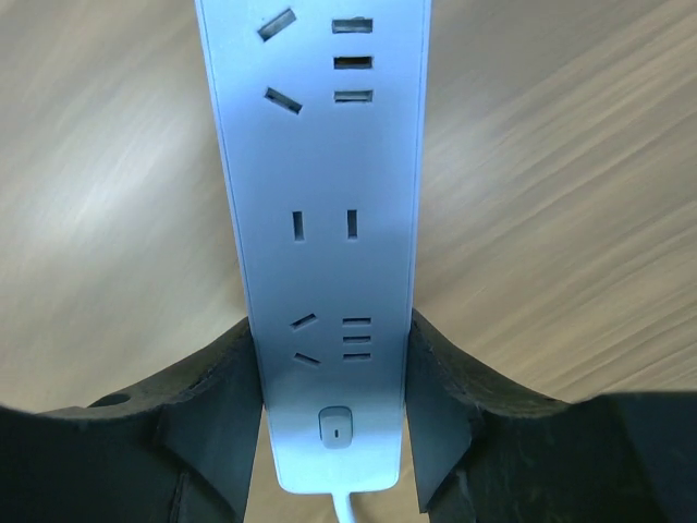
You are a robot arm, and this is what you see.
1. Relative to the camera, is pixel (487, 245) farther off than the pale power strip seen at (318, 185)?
yes
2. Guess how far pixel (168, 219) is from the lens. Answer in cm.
13.6 cm
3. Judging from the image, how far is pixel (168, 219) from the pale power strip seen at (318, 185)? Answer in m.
0.065 m
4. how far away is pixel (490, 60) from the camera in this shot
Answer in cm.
12.6 cm
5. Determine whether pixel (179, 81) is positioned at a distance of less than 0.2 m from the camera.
yes
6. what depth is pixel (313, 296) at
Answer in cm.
11.2 cm
